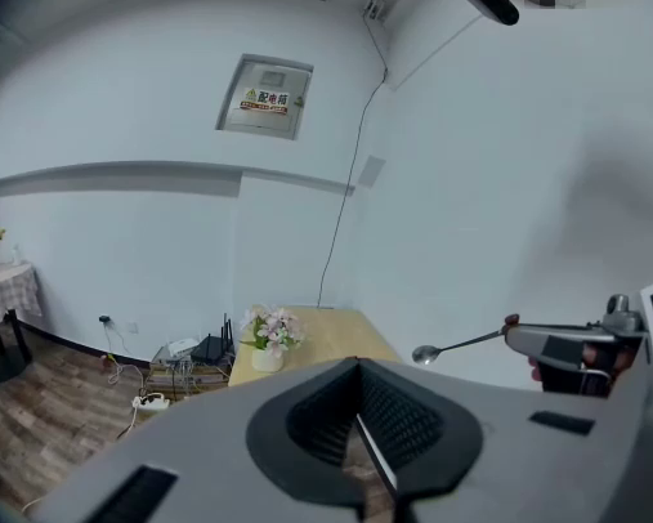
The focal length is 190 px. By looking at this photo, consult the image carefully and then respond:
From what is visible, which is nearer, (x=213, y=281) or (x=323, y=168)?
(x=323, y=168)

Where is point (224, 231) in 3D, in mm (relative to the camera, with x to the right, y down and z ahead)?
(-633, -186, 1159)

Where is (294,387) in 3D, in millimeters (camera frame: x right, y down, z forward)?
(-15, 54, 76)

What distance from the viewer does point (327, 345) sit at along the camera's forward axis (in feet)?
2.52

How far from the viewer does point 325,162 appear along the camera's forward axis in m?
1.06

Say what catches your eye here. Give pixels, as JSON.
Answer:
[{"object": "spoon", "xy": [460, 345]}]

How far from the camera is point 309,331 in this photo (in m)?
0.85

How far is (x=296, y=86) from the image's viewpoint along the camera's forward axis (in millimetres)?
986

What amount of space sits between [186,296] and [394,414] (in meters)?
1.47

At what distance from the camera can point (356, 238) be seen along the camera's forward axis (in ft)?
4.04

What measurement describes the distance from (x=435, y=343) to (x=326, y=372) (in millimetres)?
656

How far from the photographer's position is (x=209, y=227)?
1135 millimetres

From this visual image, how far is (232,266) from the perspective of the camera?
1.11 metres

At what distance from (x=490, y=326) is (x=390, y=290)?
0.50 metres

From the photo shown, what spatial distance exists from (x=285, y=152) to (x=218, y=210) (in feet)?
1.75

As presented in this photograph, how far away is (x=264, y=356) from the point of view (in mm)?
558

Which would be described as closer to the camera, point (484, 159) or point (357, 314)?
point (484, 159)

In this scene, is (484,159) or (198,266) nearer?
(484,159)
